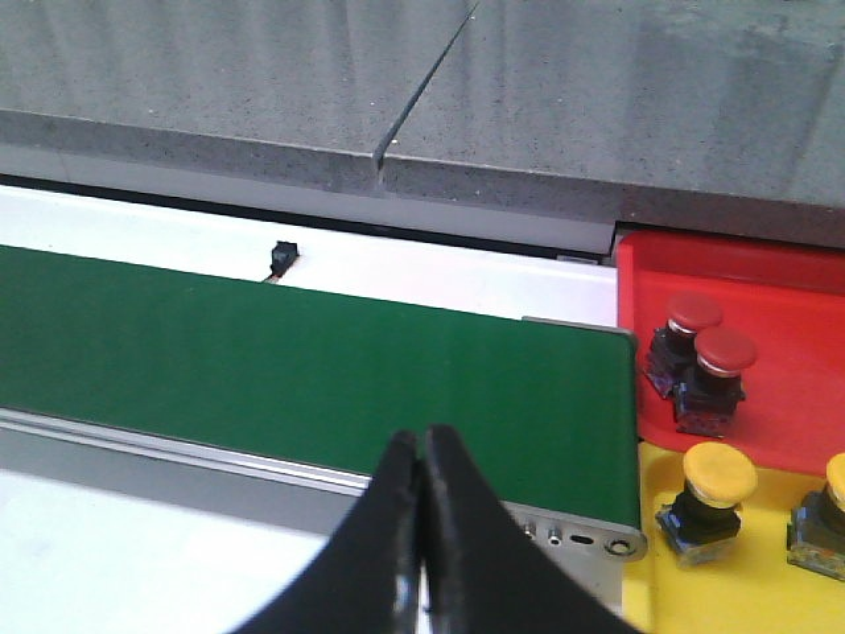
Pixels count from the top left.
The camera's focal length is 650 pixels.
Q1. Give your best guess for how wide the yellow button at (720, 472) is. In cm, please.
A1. around 3.6 cm

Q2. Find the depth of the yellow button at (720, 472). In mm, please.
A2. around 350 mm

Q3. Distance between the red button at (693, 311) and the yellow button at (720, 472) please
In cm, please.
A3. around 13.3 cm

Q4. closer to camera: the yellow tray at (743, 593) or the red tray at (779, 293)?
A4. the yellow tray

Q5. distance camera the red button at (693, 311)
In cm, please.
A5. around 44.9 cm

